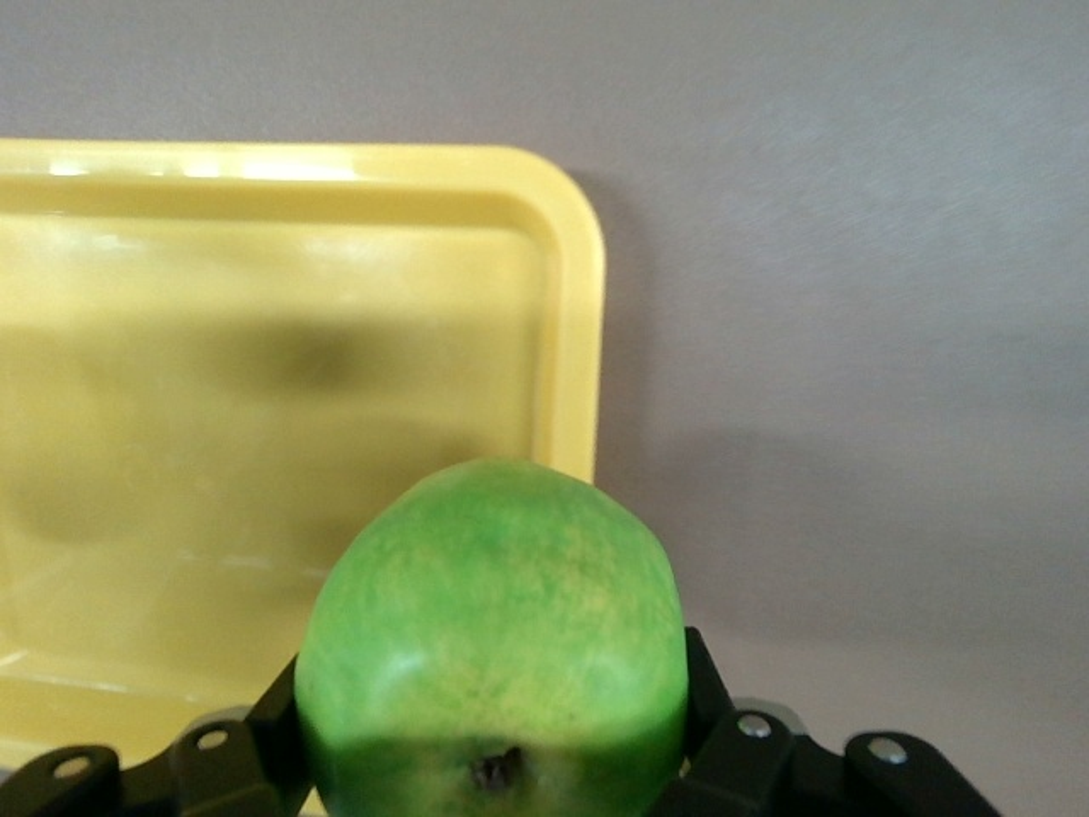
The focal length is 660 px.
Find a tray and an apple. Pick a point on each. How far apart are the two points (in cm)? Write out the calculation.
Tray: pixel (256, 336), depth ≈ 25.7 cm
Apple: pixel (489, 668), depth ≈ 11.1 cm
Gap across the image ≈ 12.7 cm
Depth gap = 25.7 - 11.1 = 14.6 cm
Straight-line distance = sqrt(gap across the image^2 + depth gap^2) = sqrt(12.7^2 + 14.6^2) = 19.4 cm
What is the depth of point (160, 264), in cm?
25.5
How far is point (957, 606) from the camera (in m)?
0.246
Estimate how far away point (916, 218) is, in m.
0.219
